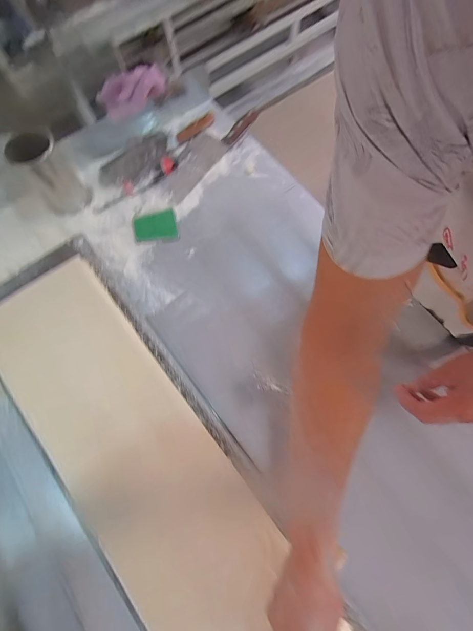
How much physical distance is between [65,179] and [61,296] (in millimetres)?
269

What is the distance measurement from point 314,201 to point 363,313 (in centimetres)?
44.3

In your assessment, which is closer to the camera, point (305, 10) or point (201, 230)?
point (201, 230)

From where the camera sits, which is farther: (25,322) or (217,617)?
(25,322)

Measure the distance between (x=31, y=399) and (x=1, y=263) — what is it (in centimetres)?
31.2

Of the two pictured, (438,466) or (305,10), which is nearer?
(438,466)

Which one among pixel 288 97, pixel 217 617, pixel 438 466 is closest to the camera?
pixel 217 617

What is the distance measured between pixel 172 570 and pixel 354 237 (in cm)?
55.1

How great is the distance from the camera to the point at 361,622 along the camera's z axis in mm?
436

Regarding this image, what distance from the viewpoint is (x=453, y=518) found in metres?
0.498

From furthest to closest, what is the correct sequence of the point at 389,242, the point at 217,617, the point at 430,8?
the point at 217,617 > the point at 389,242 > the point at 430,8

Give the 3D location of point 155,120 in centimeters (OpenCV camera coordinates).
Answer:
(-21.4, -51.8, 78.6)

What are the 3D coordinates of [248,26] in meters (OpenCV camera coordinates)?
(0.078, -1.865, 1.909)

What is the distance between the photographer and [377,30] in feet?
0.488

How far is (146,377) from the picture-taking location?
0.555 m

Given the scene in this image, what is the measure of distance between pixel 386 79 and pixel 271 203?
0.547 m

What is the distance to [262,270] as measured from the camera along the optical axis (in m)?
0.632

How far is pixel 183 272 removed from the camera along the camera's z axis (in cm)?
63.6

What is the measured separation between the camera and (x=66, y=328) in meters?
0.530

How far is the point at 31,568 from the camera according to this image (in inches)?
19.62

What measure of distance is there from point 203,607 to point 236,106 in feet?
8.033

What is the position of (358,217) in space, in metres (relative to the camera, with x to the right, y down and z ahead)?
(0.090, -0.072, 0.219)

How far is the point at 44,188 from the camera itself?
60.5 centimetres
